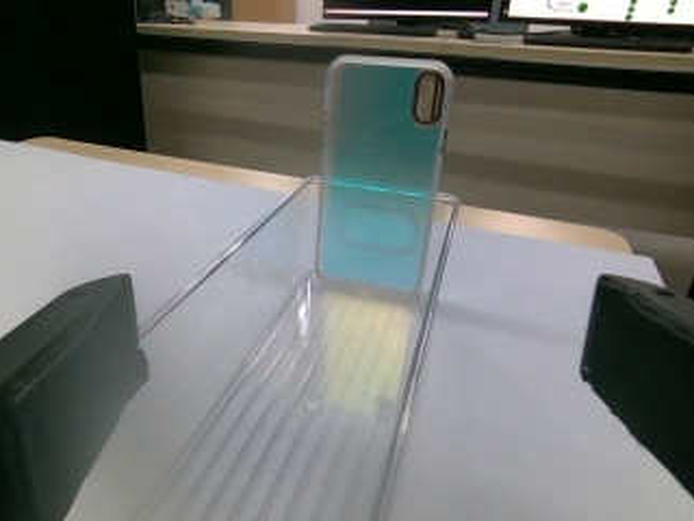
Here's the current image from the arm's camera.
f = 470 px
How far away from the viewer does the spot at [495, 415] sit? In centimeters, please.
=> 24.1 cm
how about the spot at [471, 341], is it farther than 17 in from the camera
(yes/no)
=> no
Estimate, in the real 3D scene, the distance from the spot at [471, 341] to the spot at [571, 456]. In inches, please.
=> 3.3 in
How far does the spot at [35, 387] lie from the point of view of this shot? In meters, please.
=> 0.059 m
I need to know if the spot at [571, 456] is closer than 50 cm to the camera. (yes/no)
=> yes
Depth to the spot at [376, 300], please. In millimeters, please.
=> 320 mm
